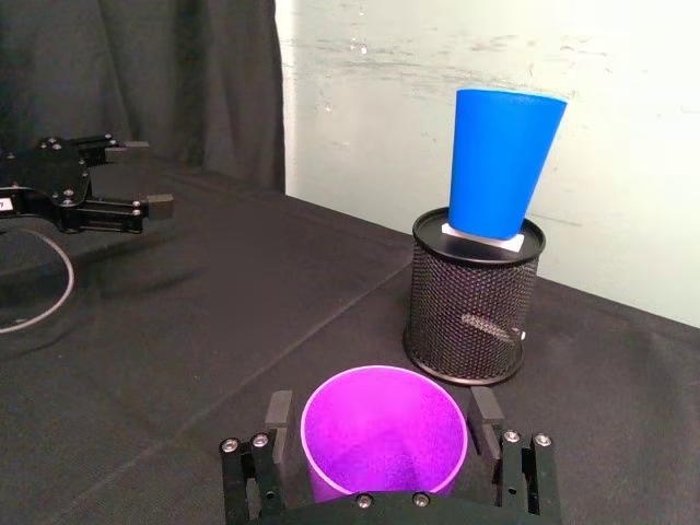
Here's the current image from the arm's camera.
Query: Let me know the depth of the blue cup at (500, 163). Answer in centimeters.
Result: Somewhere near 24.0 cm.
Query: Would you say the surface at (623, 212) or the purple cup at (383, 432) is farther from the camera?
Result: The surface at (623, 212) is the more distant one.
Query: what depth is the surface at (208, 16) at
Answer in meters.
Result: Close to 0.772 m.
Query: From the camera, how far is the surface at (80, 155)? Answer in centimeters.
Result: 34.6 cm or so.
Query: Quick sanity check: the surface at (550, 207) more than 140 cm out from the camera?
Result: No
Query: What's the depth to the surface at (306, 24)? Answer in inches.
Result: 33.0 in.
